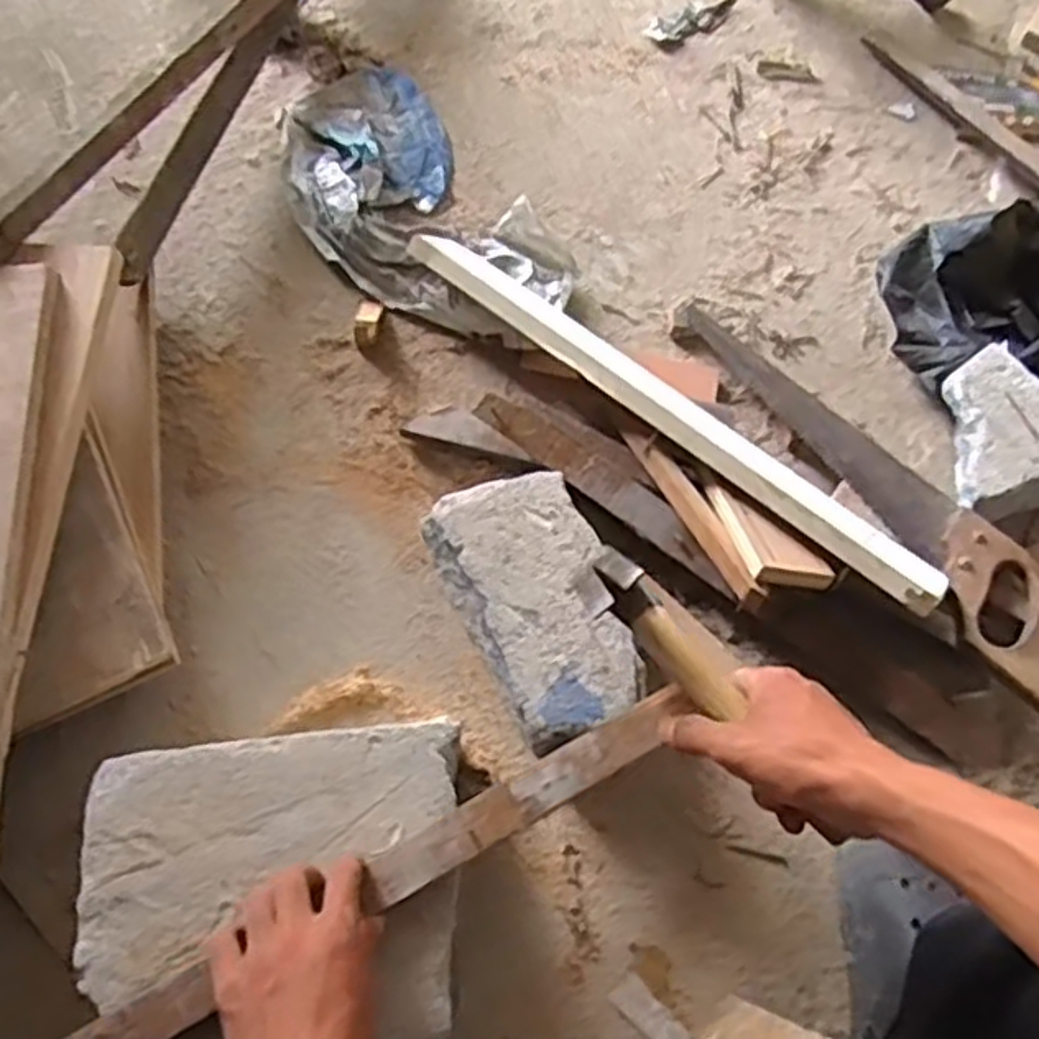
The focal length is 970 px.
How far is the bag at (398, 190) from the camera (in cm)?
90.0
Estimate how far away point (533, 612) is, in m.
0.71
